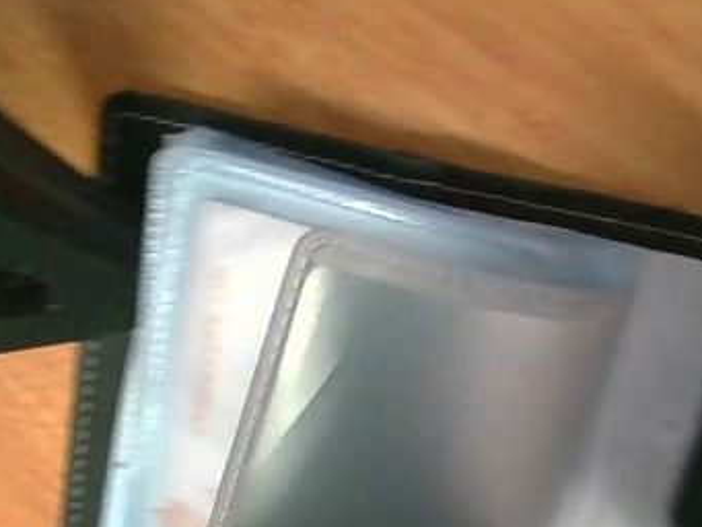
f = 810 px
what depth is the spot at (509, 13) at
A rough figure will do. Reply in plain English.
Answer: The distance between the lens and the spot at (509, 13) is 11cm.
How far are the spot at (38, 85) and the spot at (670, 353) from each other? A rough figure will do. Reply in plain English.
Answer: The estimated distance from the spot at (670, 353) to the spot at (38, 85) is 11cm.
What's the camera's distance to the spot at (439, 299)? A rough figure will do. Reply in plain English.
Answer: The camera's distance to the spot at (439, 299) comes out to 10cm.
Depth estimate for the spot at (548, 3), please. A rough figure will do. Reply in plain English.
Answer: The distance between the lens and the spot at (548, 3) is 11cm.
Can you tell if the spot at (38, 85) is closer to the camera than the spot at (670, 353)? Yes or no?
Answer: no
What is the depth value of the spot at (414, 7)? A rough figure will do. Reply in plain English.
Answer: The image puts the spot at (414, 7) at a depth of 12cm.
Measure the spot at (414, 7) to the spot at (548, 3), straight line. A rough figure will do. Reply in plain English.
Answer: Taking depth into account, the spot at (414, 7) and the spot at (548, 3) are 2cm apart.
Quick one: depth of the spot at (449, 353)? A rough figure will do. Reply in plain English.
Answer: The spot at (449, 353) lies at roughly 10cm from the camera.
